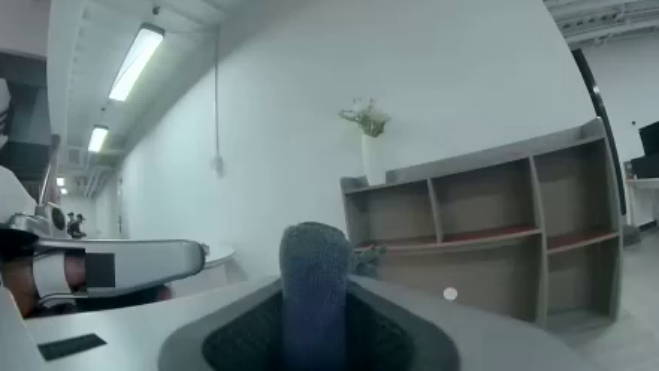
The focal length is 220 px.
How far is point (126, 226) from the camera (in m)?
2.997
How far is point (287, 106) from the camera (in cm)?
119.2
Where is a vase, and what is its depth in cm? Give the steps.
Position in the image: (371, 150)
Edge pixels: (370, 137), (377, 184)
Apparent size = √((377 - 370)² + (184 - 137)²) = 48 px
Real size ≈ 17.0 cm
Distance = focal length × real size / apparent size = 220 × 17.0 / 48 = 77.9 cm
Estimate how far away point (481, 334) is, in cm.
4.7
